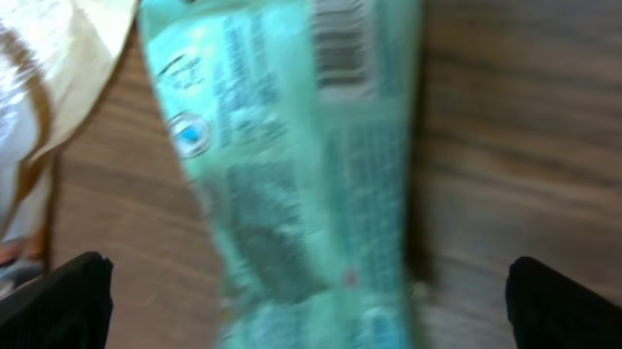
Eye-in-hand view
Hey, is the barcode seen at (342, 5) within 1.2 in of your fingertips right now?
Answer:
no
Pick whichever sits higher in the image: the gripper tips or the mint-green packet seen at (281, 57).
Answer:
the mint-green packet seen at (281, 57)
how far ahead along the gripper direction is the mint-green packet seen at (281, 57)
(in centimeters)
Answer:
3.1 cm
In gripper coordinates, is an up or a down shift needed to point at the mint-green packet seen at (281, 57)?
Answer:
up
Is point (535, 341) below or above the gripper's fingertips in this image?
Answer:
below
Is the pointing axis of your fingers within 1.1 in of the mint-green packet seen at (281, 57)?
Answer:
no
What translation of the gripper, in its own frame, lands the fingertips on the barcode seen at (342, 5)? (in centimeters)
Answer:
right by 0.5 cm / up by 5.5 cm / forward by 3.1 cm
